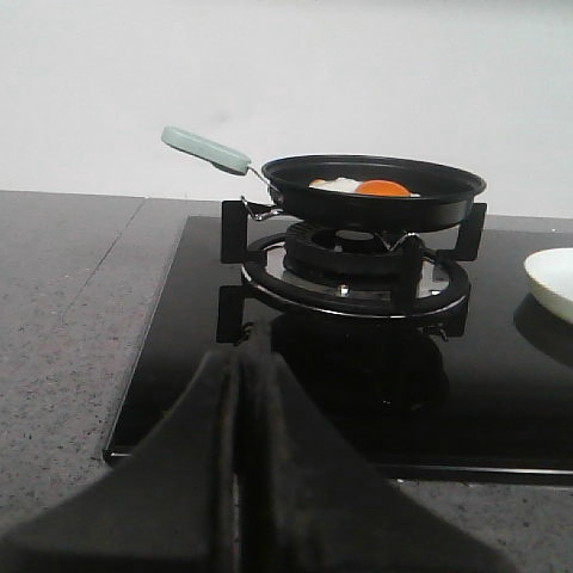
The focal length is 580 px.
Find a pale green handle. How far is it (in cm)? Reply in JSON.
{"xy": [208, 149], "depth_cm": 39.8}
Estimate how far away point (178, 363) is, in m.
0.333
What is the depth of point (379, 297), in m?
0.410
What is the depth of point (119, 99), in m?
0.694
